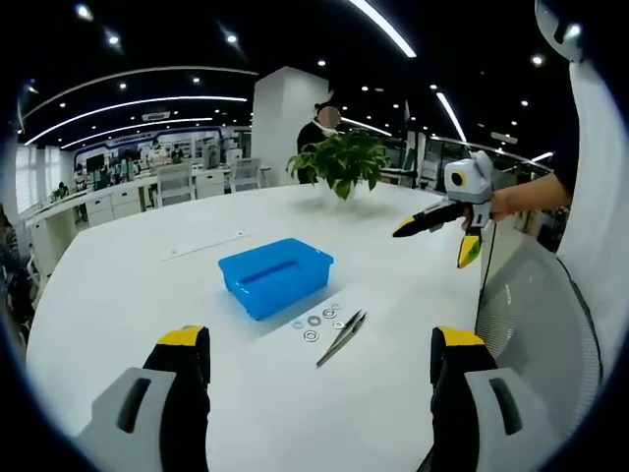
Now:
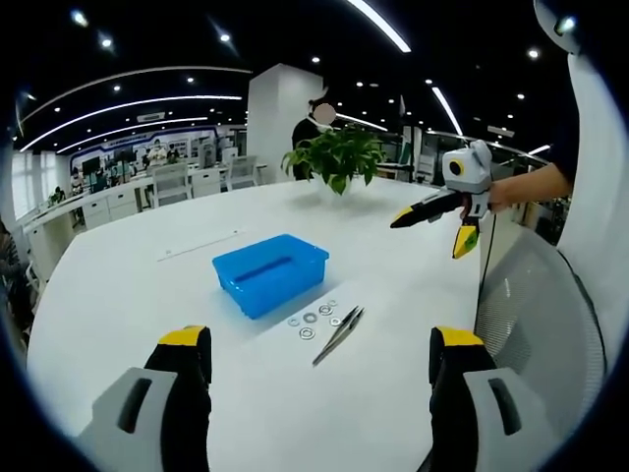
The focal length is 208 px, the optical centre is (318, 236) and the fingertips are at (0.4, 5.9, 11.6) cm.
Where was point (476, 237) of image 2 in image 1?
[478, 246]
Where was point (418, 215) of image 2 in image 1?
[419, 225]
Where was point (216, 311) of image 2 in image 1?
[221, 312]
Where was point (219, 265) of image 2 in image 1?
[225, 266]
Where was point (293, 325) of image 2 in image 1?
[297, 328]
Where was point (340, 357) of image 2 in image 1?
[342, 359]
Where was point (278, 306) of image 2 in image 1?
[283, 308]
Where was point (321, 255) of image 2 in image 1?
[326, 259]
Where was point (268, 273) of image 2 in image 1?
[272, 276]
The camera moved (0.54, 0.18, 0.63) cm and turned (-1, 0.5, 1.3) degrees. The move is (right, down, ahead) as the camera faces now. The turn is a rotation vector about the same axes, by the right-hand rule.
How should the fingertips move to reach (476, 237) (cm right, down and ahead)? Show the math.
In image 1: (478, 246)
Lens distortion: too large to triangulate
Estimated depth ≈ 24.1 cm
Right of the camera ≈ 23.1 cm
Down from the camera ≈ 0.2 cm
From the fingertips = (right, down, depth) − fingertips = (23.1, 0.2, 24.1) − (0.4, 5.9, 11.6) = (22.7, -5.7, 12.5) cm
Would the fingertips close on that exact spot? no
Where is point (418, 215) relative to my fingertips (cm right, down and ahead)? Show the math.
In image 1: (419, 225)
Lens distortion: small
With the camera's turn undone = (419, 225) rotated by (1, -0.5, -1.3) degrees = (417, 219)
Disparity in y = 219 − 215 = 4 px, too small to triangulate
Estimated depth ≈ 29.6 cm
Right of the camera ≈ 15.4 cm
Down from the camera ≈ -3.2 cm
From the fingertips = (right, down, depth) − fingertips = (15.4, -3.2, 29.6) − (0.4, 5.9, 11.6) = (15.0, -9.1, 18.0) cm
Would the fingertips close on that exact spot? no
